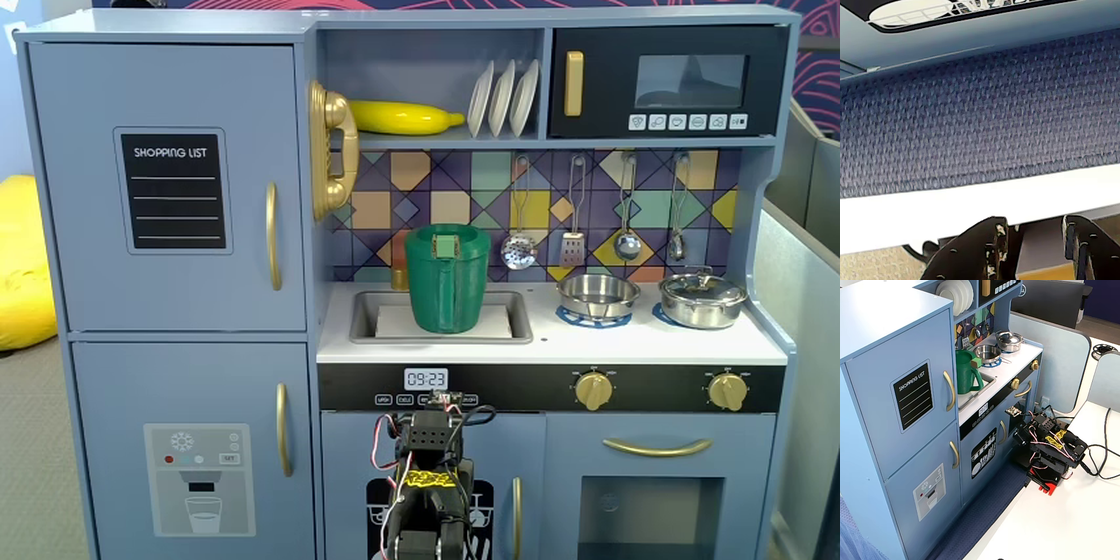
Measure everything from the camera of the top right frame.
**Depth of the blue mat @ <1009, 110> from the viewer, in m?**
0.302m

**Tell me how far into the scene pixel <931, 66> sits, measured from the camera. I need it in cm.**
30.6cm

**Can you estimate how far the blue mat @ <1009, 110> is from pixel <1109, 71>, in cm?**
7.1cm

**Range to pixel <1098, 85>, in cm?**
29.4cm

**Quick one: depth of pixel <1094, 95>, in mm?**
295mm

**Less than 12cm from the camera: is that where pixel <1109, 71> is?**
Nope

